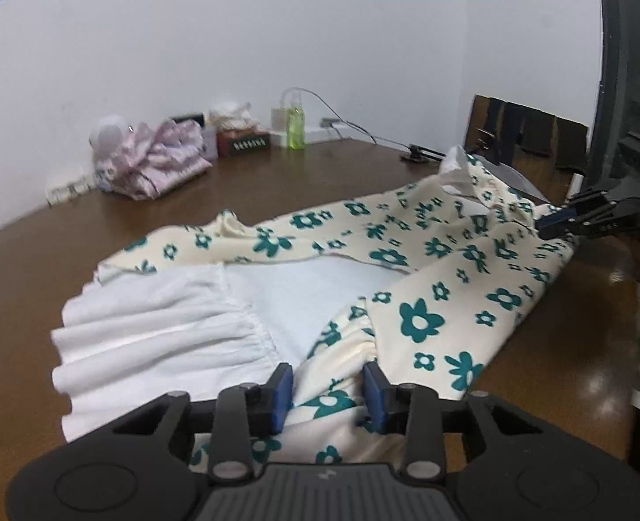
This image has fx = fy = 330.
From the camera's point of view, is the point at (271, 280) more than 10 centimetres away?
yes
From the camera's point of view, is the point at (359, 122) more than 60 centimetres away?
yes
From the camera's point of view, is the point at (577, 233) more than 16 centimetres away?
yes
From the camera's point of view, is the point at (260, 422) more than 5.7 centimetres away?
yes
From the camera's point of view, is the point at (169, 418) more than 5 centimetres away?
yes
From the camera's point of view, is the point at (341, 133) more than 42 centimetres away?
yes
